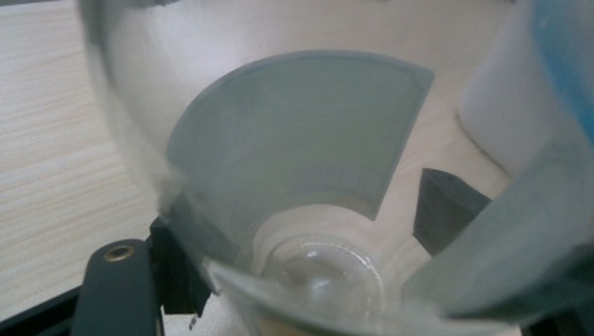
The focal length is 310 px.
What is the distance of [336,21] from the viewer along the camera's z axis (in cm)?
34.4

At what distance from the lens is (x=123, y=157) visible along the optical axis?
188 millimetres

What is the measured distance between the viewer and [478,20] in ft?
1.294

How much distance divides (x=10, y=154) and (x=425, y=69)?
1.077ft

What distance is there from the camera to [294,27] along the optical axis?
0.325 metres

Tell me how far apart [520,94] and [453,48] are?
0.526ft

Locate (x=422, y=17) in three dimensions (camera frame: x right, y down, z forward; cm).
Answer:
(15.7, -18.9, 37.8)

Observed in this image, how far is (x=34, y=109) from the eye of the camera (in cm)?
20.3

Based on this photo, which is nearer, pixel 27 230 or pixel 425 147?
pixel 27 230

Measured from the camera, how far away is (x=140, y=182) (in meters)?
0.180

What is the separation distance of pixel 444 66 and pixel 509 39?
0.099 metres

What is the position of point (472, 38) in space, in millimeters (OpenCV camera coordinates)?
(206, -152, 353)

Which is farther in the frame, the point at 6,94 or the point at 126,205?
the point at 6,94

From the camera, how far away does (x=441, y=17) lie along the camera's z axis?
38.5 cm

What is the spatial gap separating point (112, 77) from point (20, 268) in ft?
0.516

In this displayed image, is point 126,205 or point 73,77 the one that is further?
point 73,77

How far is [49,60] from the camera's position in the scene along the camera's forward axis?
23.8 centimetres

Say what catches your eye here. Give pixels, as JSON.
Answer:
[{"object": "bottle", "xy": [301, 161]}]
